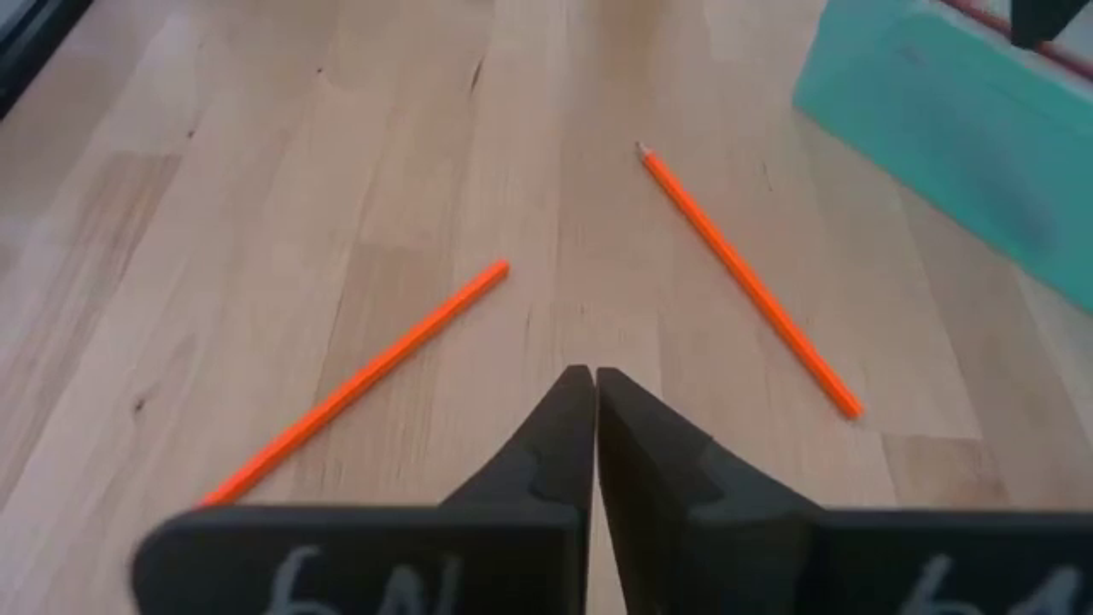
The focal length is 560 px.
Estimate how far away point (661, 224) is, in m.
0.280
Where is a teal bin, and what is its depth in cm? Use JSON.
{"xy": [962, 111], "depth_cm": 26.9}
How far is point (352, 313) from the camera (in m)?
0.241
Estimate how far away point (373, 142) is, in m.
0.292
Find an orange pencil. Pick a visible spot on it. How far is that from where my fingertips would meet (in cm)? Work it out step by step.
Where the fingertips would meet: at (600, 400), depth ~ 10.9 cm
Orange pencil: at (738, 267), depth ~ 26.4 cm
Ahead = object depth - fingertip depth = 26.4 - 10.9 = 15.5 cm
Right of the fingertips ~ 8.1 cm
Down from the fingertips ~ -3.7 cm
Distance = sqrt(ahead**2 + right**2 + down**2) = sqrt(15.5**2 + 8.1**2 + (-3.7)**2) = 17.9 cm
